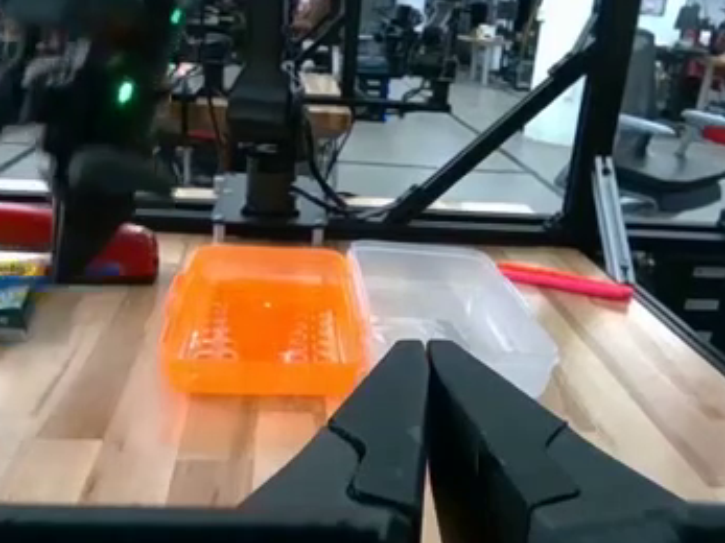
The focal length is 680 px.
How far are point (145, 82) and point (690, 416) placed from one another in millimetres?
425

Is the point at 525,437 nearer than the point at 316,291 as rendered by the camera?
Yes

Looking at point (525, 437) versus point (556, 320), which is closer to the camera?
point (525, 437)

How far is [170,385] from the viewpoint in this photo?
46.0 cm

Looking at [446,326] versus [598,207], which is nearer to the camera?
[446,326]

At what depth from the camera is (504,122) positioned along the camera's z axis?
742mm

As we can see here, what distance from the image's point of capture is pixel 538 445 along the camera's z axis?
0.227ft

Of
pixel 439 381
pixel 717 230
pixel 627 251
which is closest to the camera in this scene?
pixel 439 381

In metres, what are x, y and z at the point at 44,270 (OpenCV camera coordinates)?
(-0.266, -0.001, 0.569)

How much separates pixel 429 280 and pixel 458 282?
29 millimetres

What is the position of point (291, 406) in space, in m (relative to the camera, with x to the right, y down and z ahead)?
(-0.047, 0.089, 0.449)

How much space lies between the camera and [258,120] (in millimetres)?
710

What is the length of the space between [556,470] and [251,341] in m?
0.48

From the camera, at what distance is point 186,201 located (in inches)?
31.23

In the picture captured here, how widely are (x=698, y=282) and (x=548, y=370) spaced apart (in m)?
0.42

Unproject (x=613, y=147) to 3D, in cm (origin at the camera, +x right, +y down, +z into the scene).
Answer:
(28.3, -14.1, 75.4)

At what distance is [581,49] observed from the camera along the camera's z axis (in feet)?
2.34

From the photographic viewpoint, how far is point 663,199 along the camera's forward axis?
8.393 ft

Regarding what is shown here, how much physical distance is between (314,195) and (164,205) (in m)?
0.17

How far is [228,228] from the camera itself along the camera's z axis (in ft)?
2.41

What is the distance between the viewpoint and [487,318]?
23.59 inches

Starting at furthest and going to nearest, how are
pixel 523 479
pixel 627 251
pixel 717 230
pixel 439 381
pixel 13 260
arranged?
pixel 717 230
pixel 627 251
pixel 13 260
pixel 439 381
pixel 523 479

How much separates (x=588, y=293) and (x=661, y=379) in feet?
0.53
